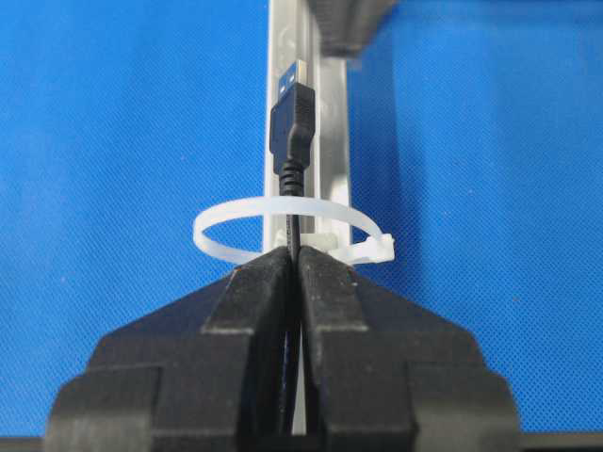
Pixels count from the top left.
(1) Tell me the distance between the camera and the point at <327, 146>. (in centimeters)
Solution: 21.4
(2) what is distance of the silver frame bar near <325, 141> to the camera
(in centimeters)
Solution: 21.5
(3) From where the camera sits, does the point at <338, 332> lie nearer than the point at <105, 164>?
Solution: yes
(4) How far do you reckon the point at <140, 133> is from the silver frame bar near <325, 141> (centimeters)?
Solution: 8.5
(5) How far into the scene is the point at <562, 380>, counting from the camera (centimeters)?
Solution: 20.8
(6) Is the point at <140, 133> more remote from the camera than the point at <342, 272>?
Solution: yes
